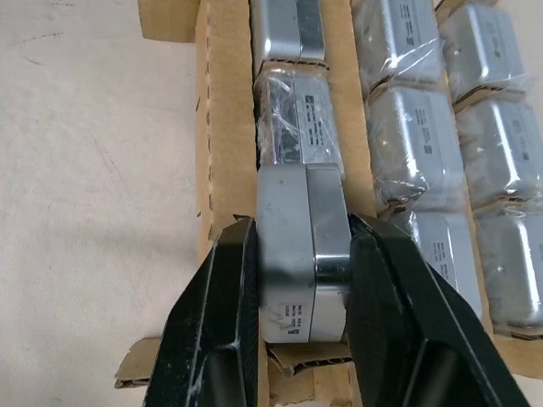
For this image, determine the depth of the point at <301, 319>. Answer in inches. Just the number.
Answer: 3.6
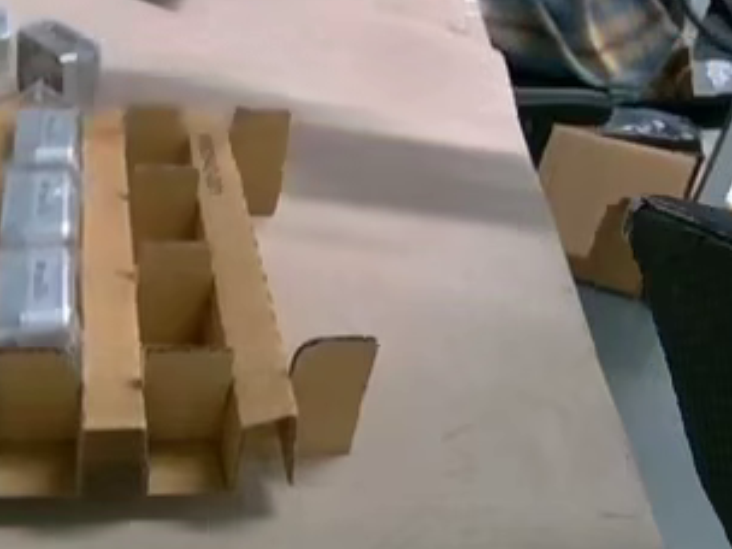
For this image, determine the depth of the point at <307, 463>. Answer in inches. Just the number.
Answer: 12.4
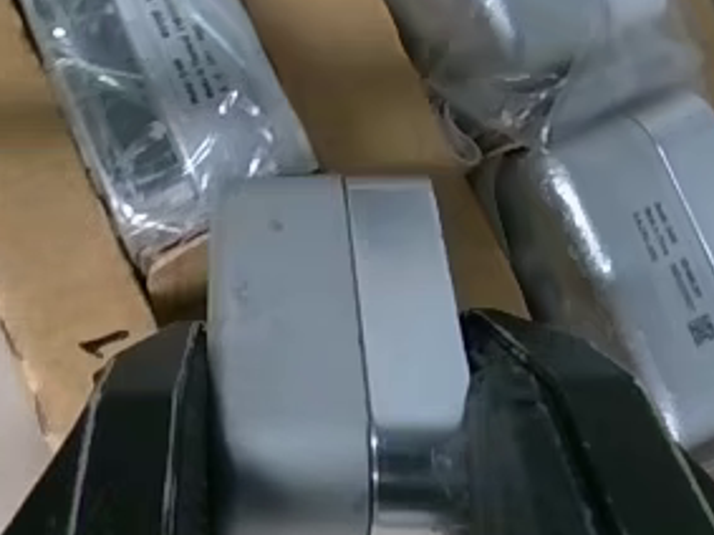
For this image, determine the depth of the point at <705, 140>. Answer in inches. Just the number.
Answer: 5.1
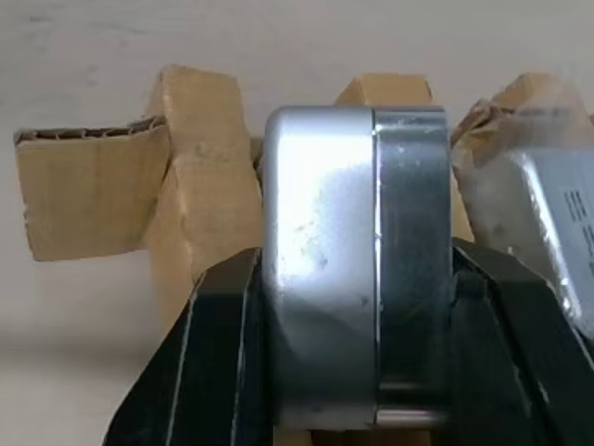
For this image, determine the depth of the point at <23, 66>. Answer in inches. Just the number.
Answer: 6.8
